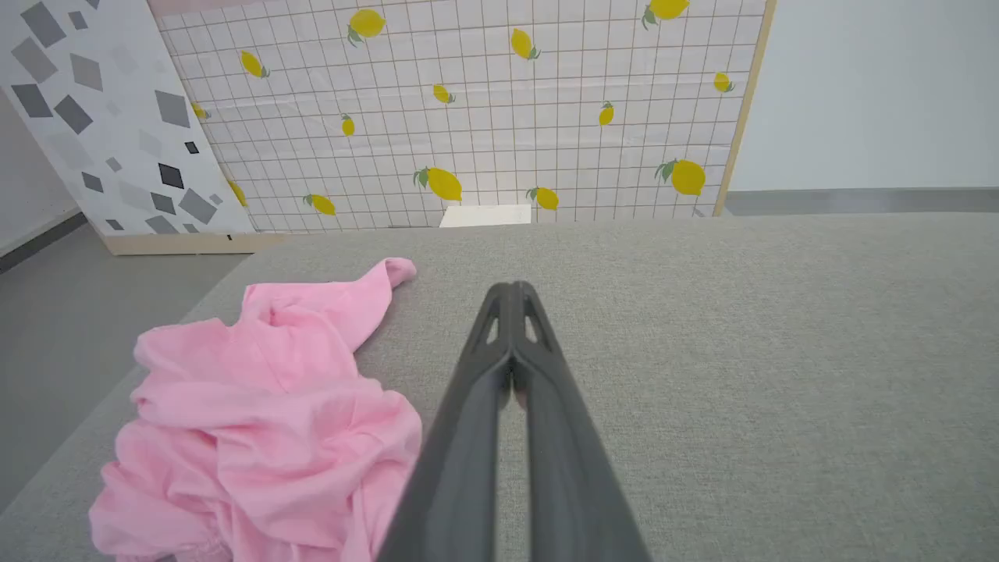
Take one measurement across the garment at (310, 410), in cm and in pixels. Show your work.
Actual size ~ 14.4 cm
Endpoints: (137, 410), (414, 410)
Size in pixels = 414 - 137 = 277 px
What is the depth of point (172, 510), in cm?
17.6
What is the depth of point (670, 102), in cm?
80.7
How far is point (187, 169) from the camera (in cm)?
98.4
